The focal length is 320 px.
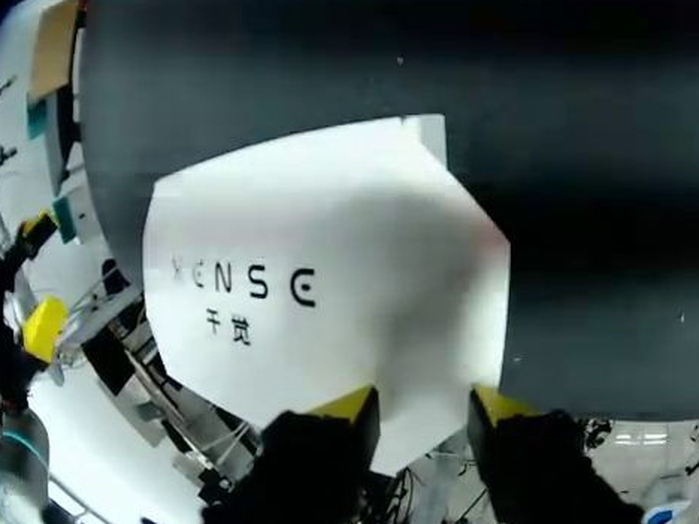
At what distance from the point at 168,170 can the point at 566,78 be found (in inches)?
12.42

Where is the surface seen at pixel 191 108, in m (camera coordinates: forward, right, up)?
(0.206, -0.133, 0.119)

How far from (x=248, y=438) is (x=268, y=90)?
4.411 metres

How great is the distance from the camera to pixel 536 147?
0.350 feet

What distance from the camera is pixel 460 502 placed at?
72.14 inches

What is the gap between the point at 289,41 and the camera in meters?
0.142

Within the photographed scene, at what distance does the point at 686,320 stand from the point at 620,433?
1.598 meters

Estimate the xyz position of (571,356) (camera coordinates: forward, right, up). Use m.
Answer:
(0.139, 0.123, -0.055)

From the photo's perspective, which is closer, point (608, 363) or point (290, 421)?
point (290, 421)

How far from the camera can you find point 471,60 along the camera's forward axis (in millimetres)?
105

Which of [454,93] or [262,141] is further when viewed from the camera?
[262,141]

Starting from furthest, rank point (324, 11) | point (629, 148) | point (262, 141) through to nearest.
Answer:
point (262, 141) > point (324, 11) > point (629, 148)

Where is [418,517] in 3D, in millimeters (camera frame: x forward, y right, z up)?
(683, 156, -755)

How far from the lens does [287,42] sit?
14.3 centimetres

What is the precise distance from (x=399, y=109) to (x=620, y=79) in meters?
0.100

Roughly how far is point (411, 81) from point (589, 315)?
0.480ft

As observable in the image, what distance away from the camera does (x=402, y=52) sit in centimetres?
11.8

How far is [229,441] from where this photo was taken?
131.75 inches

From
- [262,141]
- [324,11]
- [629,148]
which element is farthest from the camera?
[262,141]

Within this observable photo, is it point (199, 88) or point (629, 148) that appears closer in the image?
point (629, 148)

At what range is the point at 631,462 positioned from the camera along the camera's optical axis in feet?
3.097

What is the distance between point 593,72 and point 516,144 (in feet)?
0.160

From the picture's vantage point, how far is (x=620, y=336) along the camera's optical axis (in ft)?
0.385
